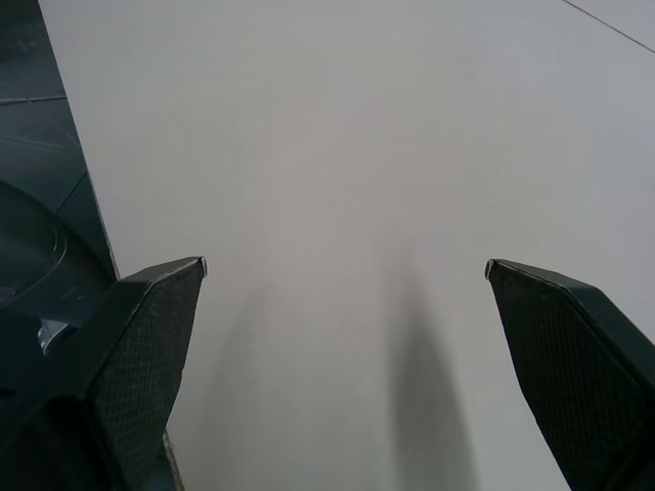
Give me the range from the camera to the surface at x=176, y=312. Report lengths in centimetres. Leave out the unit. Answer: 8.2
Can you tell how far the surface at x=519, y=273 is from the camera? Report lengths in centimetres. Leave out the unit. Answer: 8.6
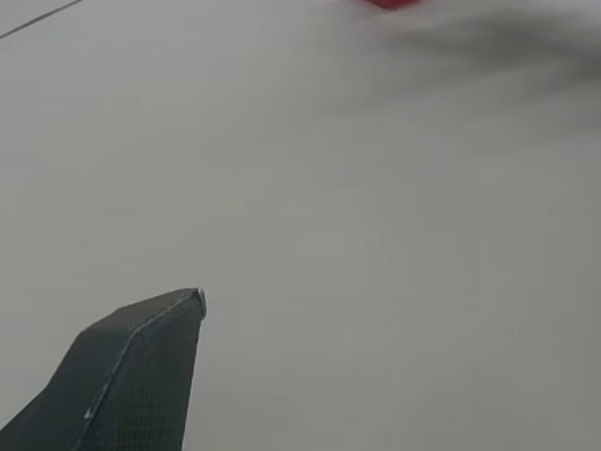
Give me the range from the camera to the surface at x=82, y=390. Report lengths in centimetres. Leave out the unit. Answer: 6.7
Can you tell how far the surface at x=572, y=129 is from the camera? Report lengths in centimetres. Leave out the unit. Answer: 26.8
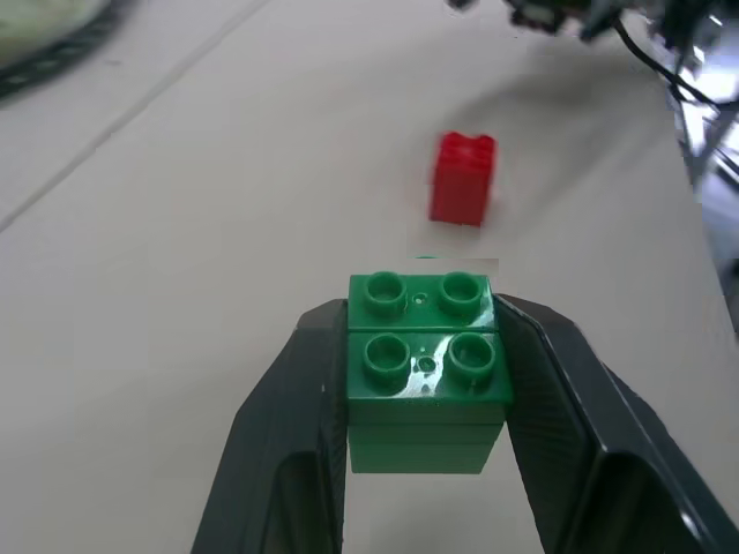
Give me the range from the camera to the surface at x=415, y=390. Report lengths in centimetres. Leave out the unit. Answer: 8.2
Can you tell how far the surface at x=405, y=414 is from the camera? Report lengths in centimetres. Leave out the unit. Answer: 8.5
